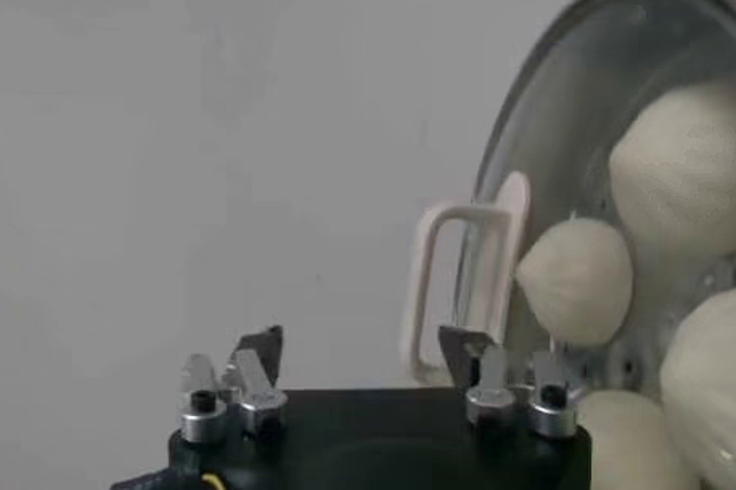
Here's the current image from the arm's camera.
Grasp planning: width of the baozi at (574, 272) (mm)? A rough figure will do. 62
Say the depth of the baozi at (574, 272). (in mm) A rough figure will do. 303
